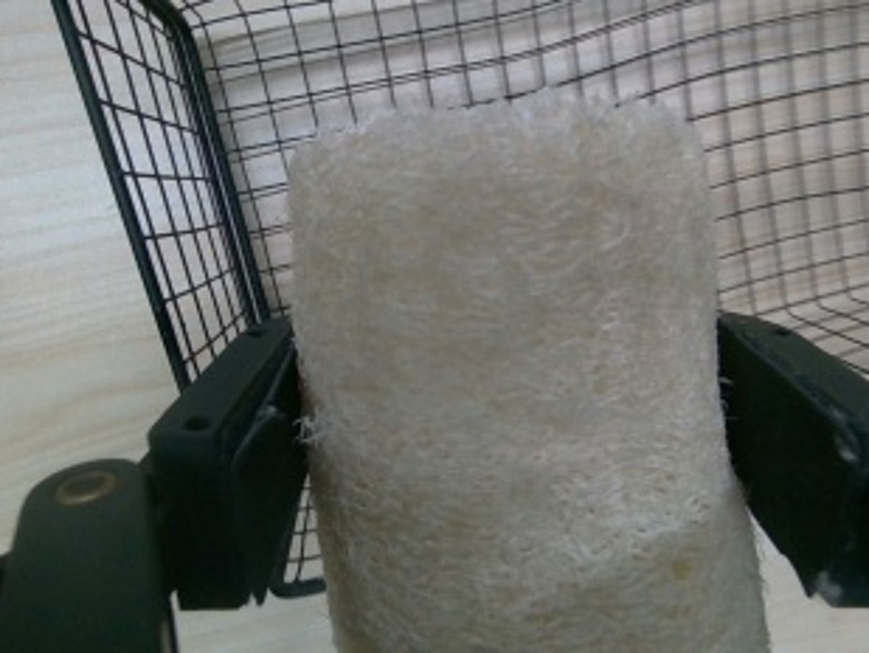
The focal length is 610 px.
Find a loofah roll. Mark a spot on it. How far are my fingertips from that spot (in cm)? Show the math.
Where the fingertips would meet: pixel (508, 350), depth ≈ 11.2 cm
Loofah roll: pixel (532, 513), depth ≈ 7.2 cm
Forward = object depth − fingertip depth = 7.2 − 11.2 = -4.0 cm
Right of the fingertips ≈ -0.1 cm
Down from the fingertips ≈ 1.7 cm
Straight-line distance = √(forward² + right² + down²) = √((-4.0)² + (-0.1)² + 1.7²) = 4.3 cm
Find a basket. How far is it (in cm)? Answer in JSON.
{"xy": [856, 85], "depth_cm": 22.6}
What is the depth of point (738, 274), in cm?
23.0
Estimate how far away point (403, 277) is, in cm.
7.3
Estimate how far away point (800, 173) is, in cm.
22.8
